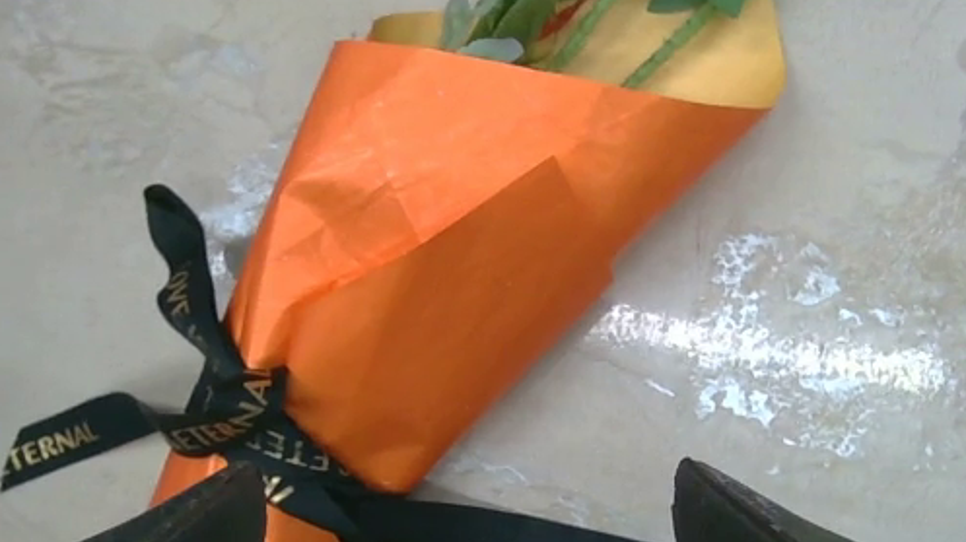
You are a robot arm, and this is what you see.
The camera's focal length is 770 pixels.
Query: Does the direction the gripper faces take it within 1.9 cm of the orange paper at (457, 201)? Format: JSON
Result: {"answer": false}
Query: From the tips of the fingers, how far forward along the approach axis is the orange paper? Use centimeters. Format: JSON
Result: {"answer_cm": 12.8}
